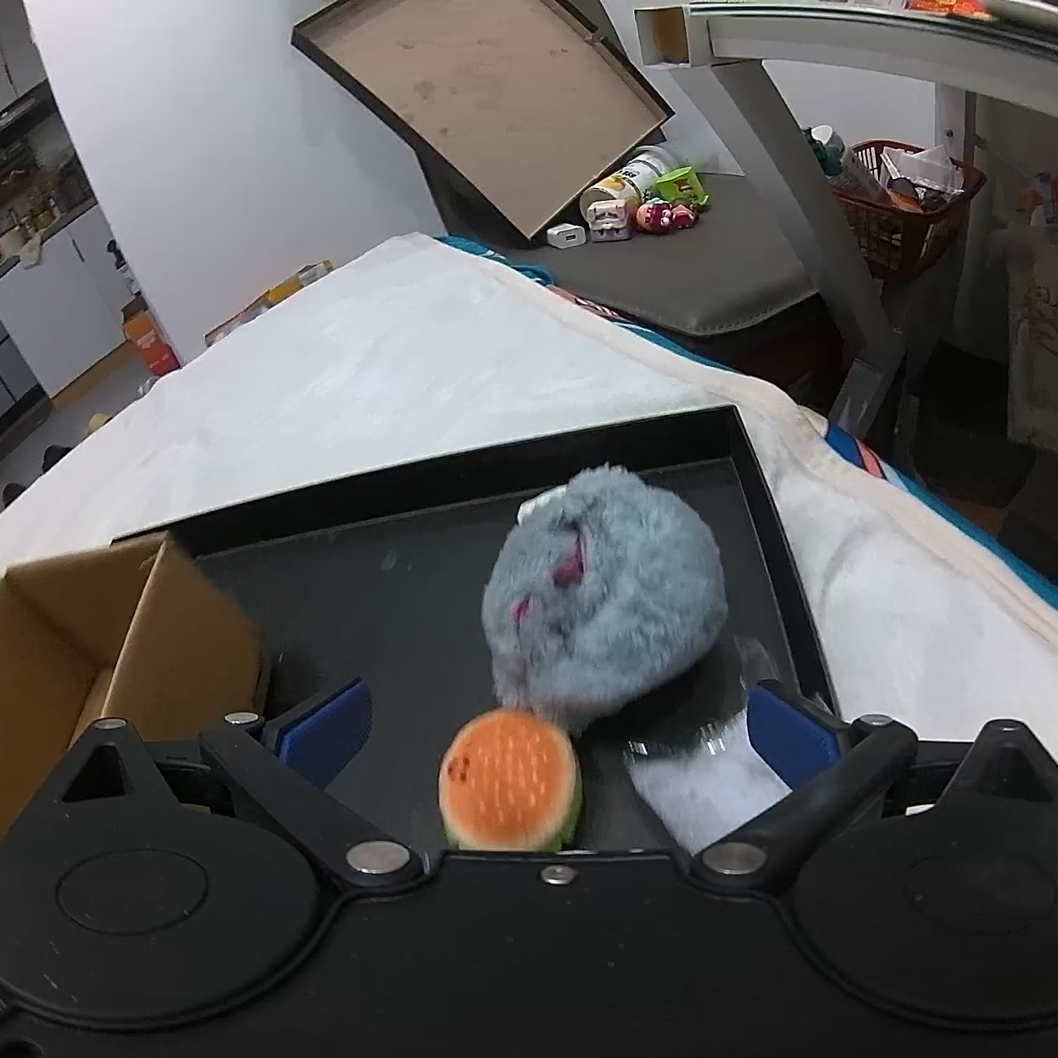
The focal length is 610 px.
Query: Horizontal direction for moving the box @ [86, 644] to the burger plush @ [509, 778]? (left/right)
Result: right
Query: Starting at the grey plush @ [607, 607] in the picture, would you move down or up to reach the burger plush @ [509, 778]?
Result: down
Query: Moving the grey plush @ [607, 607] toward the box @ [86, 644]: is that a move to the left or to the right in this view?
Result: left
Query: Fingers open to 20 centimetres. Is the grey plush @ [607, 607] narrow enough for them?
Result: yes
